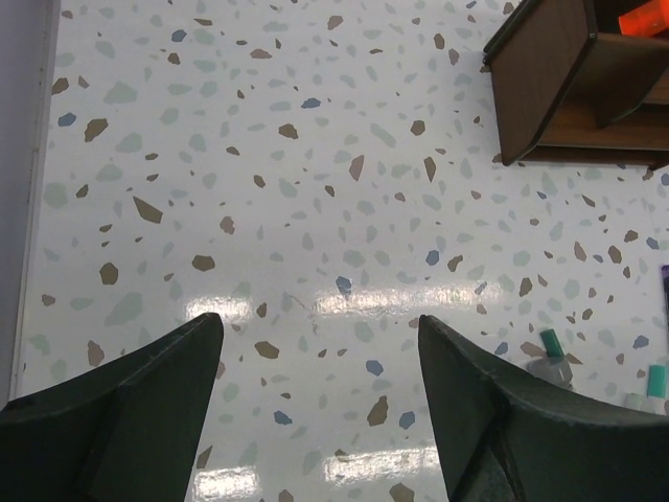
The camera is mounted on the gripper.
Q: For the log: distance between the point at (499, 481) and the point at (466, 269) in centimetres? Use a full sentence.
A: The distance from the point at (499, 481) to the point at (466, 269) is 32.4 centimeters.
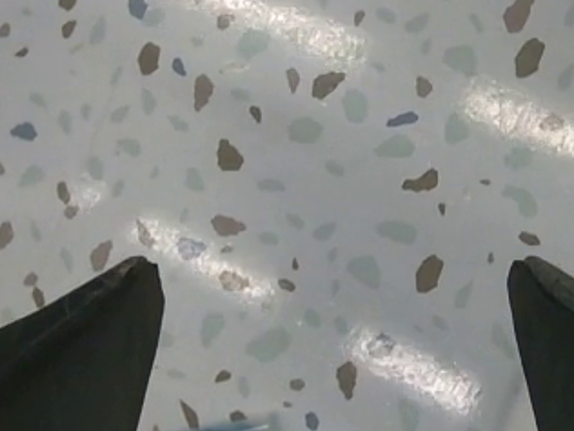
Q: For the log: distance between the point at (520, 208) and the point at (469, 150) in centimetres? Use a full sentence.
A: The distance from the point at (520, 208) to the point at (469, 150) is 3.8 centimeters.
